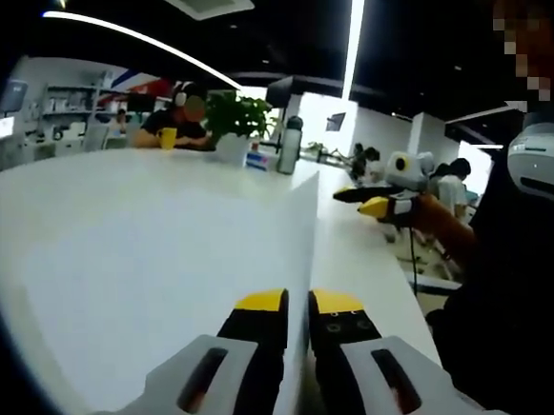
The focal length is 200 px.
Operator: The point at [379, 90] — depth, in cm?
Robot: 374.9 centimeters.
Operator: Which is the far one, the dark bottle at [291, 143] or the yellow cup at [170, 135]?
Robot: The yellow cup.
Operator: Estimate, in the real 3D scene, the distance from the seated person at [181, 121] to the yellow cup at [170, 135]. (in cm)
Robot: 17.8 centimeters.
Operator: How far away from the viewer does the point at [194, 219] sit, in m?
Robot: 0.258 meters.
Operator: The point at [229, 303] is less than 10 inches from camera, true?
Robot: Yes.
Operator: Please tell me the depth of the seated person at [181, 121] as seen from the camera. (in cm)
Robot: 108.2 centimeters.
